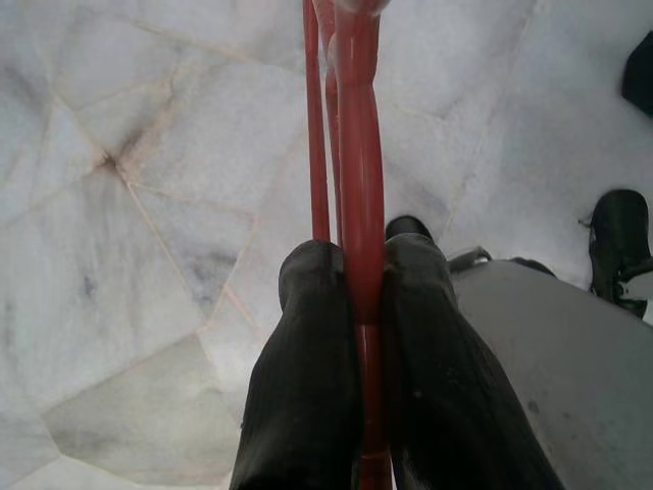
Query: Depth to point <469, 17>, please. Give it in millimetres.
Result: 581 millimetres.
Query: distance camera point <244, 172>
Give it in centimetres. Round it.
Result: 64 centimetres.
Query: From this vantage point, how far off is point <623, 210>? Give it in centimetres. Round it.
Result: 57 centimetres.
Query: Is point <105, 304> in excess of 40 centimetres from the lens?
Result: Yep.
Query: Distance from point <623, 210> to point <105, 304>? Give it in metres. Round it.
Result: 0.82 metres.
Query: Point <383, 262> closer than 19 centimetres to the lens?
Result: Yep.
